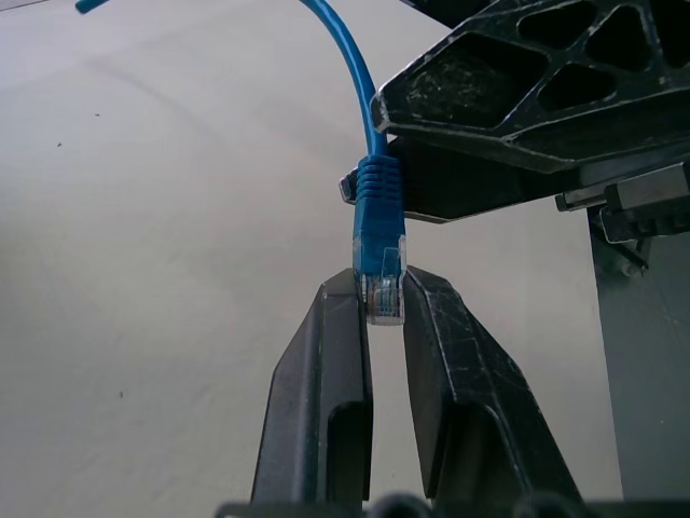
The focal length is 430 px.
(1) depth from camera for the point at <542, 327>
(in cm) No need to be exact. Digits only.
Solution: 23
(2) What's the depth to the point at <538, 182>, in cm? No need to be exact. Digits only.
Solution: 10
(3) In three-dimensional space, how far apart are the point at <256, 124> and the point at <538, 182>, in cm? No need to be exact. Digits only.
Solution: 19
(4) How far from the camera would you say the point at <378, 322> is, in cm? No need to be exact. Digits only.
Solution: 9
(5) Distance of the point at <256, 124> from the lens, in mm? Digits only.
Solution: 254
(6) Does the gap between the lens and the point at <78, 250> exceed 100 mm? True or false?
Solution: True
